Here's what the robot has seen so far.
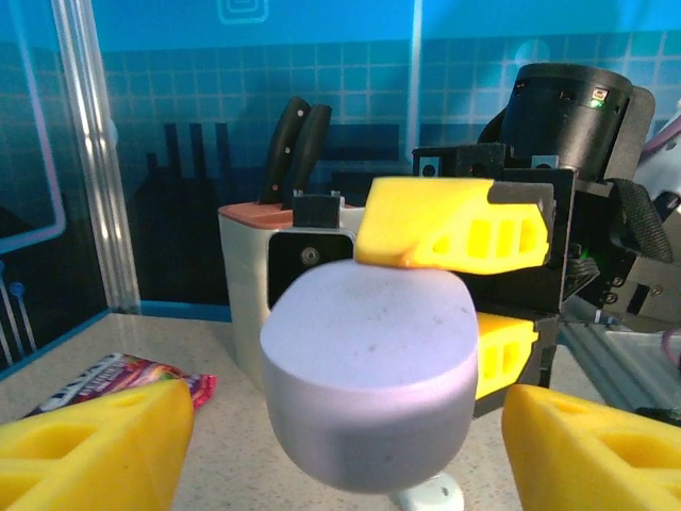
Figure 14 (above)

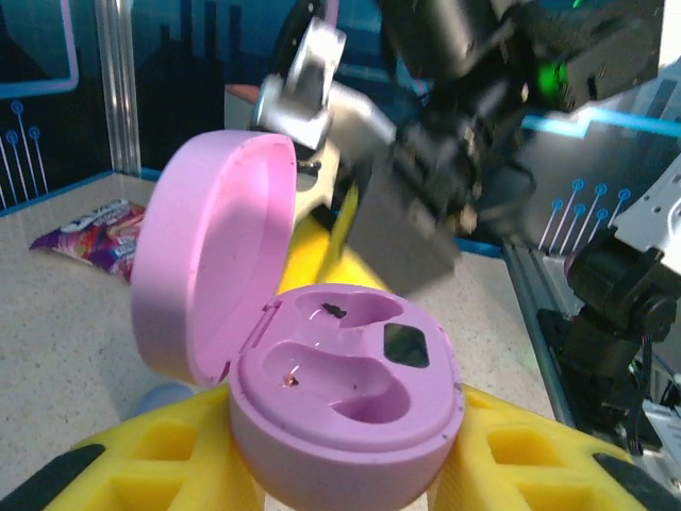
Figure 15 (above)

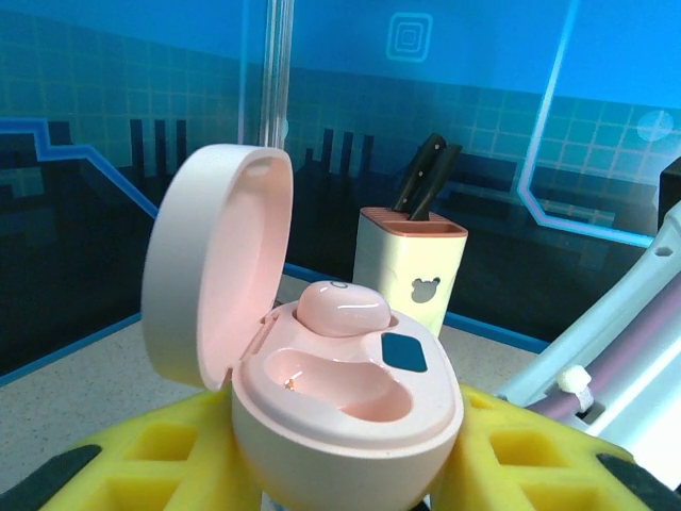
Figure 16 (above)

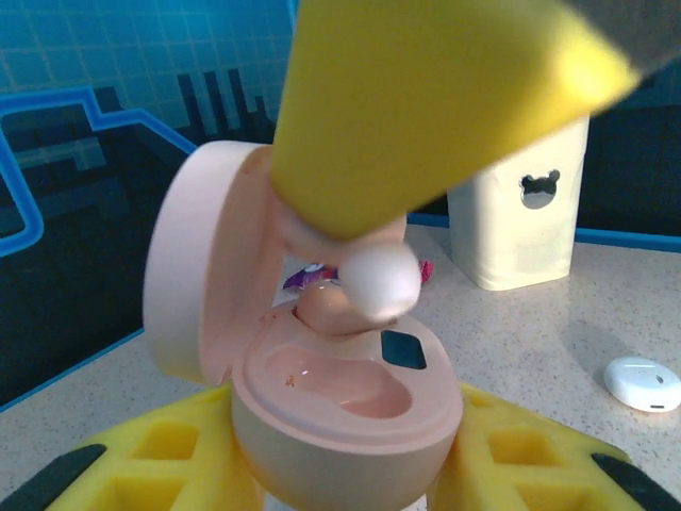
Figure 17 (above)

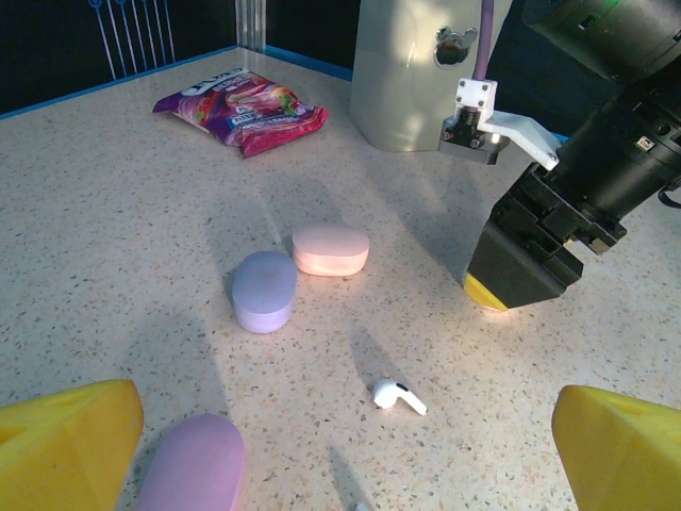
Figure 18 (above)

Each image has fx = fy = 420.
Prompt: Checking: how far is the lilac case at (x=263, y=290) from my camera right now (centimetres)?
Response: 26.6

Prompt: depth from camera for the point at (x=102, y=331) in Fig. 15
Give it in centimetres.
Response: 39.5

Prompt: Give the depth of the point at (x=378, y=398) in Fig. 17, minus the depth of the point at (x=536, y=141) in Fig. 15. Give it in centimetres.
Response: -57.6

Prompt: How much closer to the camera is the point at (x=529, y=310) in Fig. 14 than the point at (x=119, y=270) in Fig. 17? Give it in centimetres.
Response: 38.6

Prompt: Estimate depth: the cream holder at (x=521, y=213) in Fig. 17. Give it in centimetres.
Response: 44.8

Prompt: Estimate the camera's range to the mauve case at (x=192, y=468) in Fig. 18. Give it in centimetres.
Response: 18.1

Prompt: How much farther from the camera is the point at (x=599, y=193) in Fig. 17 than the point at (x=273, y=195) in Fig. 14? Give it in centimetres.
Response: 11.2

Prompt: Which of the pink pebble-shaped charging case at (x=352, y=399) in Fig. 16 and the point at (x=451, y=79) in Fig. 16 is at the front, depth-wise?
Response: pink pebble-shaped charging case at (x=352, y=399) in Fig. 16

